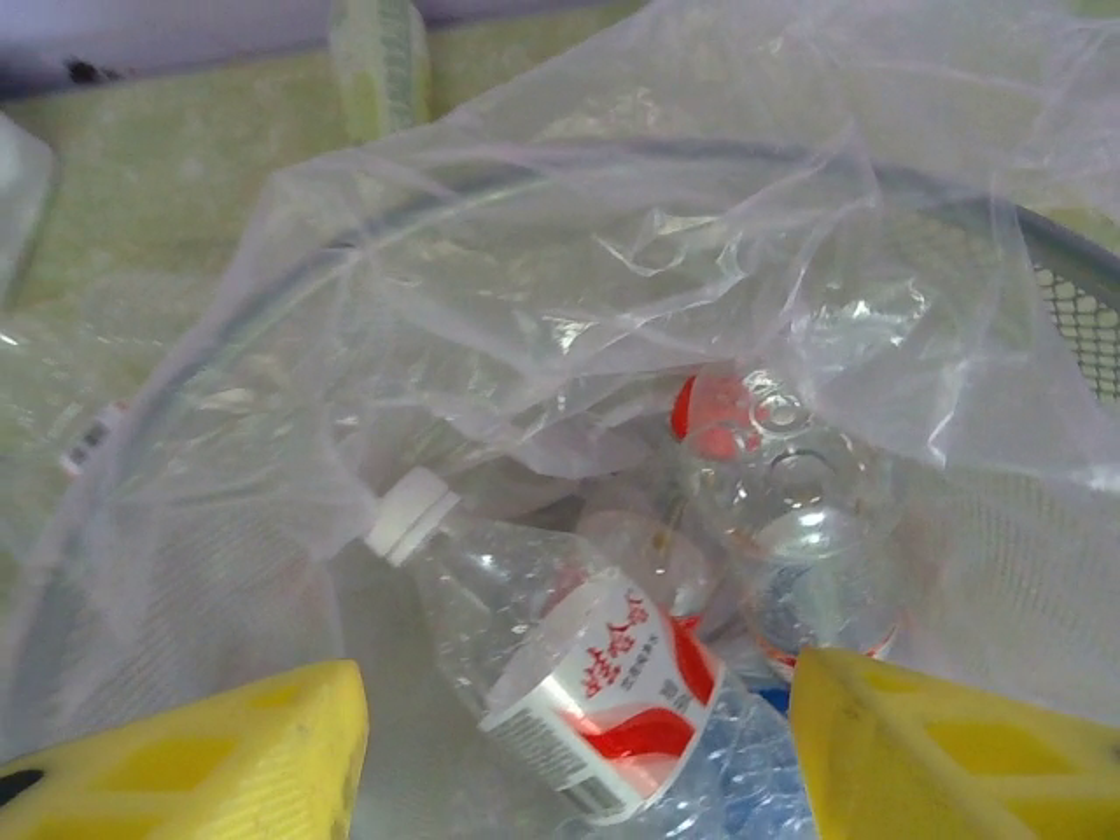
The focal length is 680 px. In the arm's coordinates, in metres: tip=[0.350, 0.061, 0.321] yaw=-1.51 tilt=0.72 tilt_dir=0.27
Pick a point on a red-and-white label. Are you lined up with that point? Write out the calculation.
Red-and-white label: at (587, 674)
Going straight down, the gripper lands at: (649, 641)
Gap right in the picture ≈ -0.018 m
Gap up in the picture ≈ -0.009 m
Picture right, in the arm's axes = (cos(yaw), sin(yaw)) = (cos(-1.51), sin(-1.51)) = (0.061, -0.998)
Picture up, in the arm's axes = (-sin(yaw), cos(yaw)) = (0.998, 0.061)
Move = gap right * picture right + gap up * picture up = -0.018 * (0.061, -0.998) + (-0.009) * (0.998, 0.061) = (-0.010, 0.017) m
New position = tip + move = (0.350, 0.061) + (-0.010, 0.017) = (0.340, 0.078) m
Length of the move = sqrt((-0.010)^2 + 0.017^2) = 0.01972 m
Lined up (within 0.02 m)? 0.01972 < 0.02, so yes
